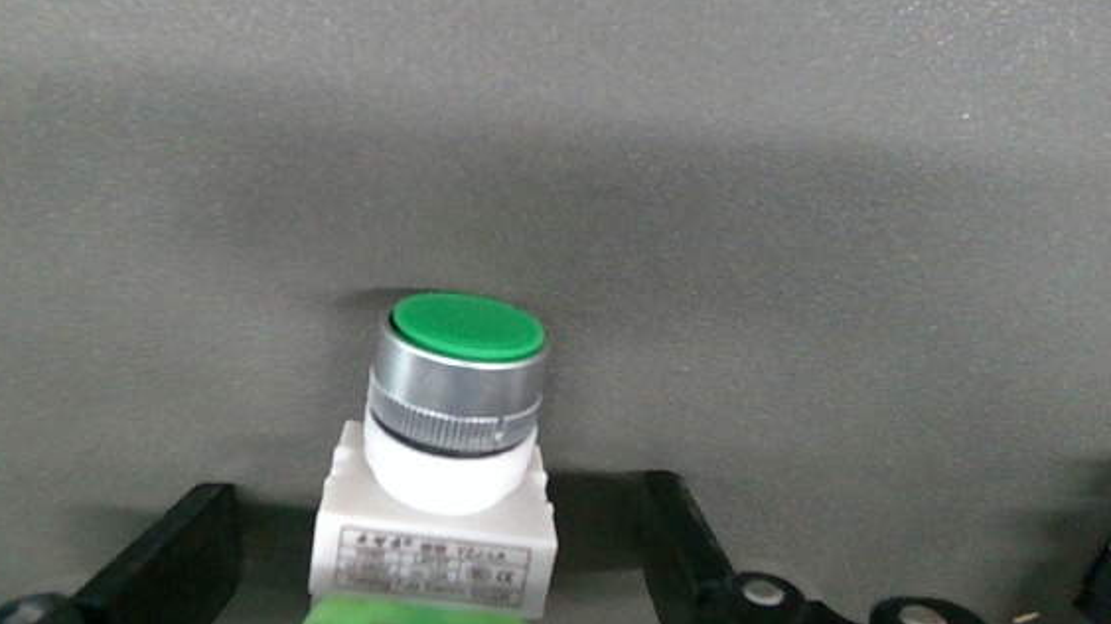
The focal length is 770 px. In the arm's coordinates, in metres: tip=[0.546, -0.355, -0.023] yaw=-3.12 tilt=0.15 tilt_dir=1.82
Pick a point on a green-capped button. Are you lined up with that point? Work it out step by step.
Green-capped button: at (435, 498)
Where the gripper would land: (437, 528)
Error right in the picture: about 0.002 m
Error up in the picture: about 0.031 m
Picture right, in the arm's axes = (cos(yaw), sin(yaw)) = (cos(-3.12), sin(-3.12)) = (-1.000, -0.022)
Picture up, in the arm's axes = (-sin(yaw), cos(yaw)) = (0.022, -1.000)
Move = error right * picture right + error up * picture up = 0.002 * (-1.000, -0.022) + 0.031 * (0.022, -1.000) = (-0.001, -0.031) m
Goal = tip + move = (0.546, -0.355) + (-0.001, -0.031) = (0.545, -0.386) m
Distance to move = sqrt((-0.001)^2 + (-0.031)^2) = 0.031 m
Lined up (within 0.02 m)? 0.031 >= 0.02, so no
